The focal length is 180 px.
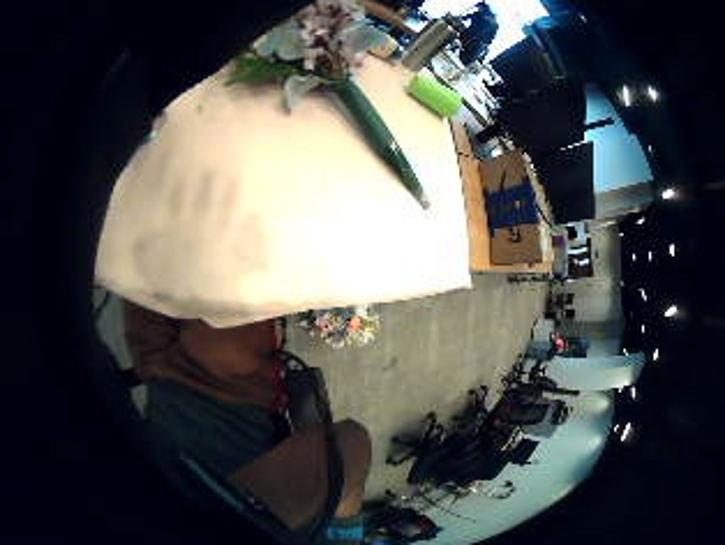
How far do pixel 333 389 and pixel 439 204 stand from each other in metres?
1.258

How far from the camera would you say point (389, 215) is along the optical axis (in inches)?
10.59

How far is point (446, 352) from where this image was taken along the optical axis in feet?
5.061

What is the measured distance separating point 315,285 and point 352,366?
3.640 ft

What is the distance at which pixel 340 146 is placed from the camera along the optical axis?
22.8 cm

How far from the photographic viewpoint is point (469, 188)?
1.437ft

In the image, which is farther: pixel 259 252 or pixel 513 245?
pixel 513 245

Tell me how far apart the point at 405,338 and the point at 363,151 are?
1.324 m

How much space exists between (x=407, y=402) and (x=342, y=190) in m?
1.764

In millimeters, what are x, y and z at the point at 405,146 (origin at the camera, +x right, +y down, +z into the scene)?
(81, -237, 280)

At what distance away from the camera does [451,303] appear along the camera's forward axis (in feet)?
5.050

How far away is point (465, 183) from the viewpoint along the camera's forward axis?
42.7 cm

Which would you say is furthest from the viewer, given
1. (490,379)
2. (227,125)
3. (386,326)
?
(490,379)

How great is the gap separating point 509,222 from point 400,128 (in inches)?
16.34

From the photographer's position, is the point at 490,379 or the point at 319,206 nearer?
the point at 319,206

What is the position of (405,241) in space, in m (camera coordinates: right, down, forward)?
(0.070, -0.050, 0.284)

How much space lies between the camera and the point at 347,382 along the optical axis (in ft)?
3.717

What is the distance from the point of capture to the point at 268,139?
0.184 meters

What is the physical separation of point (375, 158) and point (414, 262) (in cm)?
18.7

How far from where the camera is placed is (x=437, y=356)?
1487mm

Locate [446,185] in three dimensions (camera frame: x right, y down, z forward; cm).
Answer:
(18.3, -18.4, 33.3)

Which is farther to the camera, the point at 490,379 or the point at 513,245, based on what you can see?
the point at 490,379

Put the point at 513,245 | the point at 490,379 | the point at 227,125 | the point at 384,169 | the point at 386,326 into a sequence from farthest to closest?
the point at 490,379 → the point at 386,326 → the point at 513,245 → the point at 384,169 → the point at 227,125
